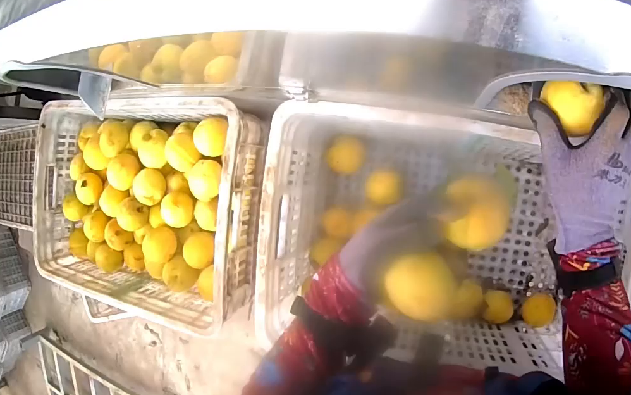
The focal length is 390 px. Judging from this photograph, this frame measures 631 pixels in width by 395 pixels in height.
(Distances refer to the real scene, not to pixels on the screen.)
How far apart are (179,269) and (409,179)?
1.555 ft

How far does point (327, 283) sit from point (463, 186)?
15.9cm

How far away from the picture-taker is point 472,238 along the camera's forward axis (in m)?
0.32

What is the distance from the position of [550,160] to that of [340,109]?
0.28 meters

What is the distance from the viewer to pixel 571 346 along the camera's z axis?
29.0 centimetres

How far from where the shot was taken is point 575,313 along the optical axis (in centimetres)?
28.6

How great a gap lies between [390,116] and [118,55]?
1.894 feet

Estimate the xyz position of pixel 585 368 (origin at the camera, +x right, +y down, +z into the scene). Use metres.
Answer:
(0.239, 0.157, 0.265)

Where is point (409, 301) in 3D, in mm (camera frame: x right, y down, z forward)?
(82, 92, 328)

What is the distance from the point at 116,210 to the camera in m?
0.69

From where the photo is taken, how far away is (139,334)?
1996 mm

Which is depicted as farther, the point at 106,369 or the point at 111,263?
the point at 106,369

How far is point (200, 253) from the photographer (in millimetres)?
697

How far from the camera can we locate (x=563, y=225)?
11.60 inches

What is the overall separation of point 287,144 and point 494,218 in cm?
32.7

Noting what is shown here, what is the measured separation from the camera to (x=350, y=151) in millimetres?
741

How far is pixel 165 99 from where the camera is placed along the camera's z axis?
57.0 centimetres

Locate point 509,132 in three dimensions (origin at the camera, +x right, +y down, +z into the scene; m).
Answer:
(0.236, -0.085, 0.434)

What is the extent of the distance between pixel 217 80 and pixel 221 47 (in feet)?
0.26
